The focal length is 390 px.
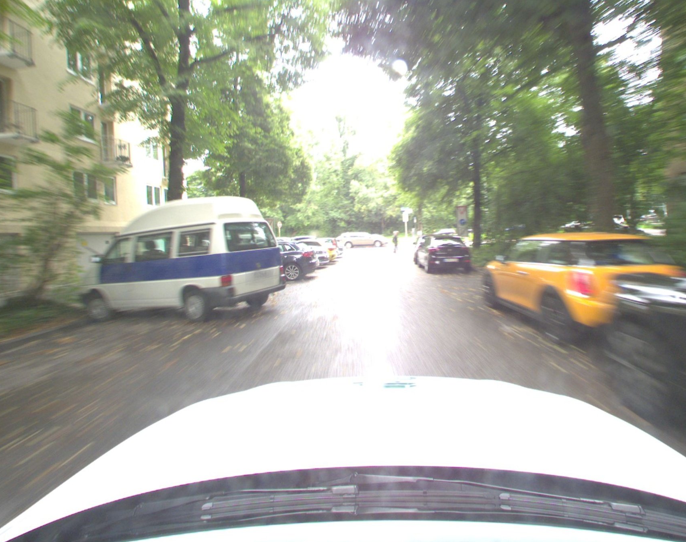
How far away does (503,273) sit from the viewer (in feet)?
22.1

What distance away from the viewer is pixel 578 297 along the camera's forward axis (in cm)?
461

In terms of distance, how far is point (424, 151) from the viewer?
18858 millimetres

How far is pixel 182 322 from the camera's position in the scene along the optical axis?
310 inches

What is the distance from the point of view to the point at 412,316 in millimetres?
6920

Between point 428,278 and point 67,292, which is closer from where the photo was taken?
point 67,292

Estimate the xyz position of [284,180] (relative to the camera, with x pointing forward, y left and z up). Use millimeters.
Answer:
(20282, 2957, 4657)

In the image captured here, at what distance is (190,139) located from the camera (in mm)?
15181

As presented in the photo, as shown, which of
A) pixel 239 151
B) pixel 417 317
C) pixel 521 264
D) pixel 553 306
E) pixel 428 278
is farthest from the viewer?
pixel 239 151

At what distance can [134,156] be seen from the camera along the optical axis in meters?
22.2

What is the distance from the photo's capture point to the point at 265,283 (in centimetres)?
811

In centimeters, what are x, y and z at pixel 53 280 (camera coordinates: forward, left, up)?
(953, 645, -15)

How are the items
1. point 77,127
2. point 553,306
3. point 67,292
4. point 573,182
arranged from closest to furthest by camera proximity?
point 553,306, point 77,127, point 67,292, point 573,182

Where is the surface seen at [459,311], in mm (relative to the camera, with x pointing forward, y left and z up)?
(7231, -2184, -733)

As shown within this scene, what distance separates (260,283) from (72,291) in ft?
14.7

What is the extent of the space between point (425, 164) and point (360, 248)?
14.5m

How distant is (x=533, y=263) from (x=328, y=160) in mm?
66630

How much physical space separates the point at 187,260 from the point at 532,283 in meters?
6.06

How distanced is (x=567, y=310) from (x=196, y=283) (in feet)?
20.4

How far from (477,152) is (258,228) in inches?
600

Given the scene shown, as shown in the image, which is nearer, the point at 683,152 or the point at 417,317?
the point at 417,317

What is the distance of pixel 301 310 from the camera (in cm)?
796

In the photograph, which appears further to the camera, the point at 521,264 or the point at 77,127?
the point at 77,127
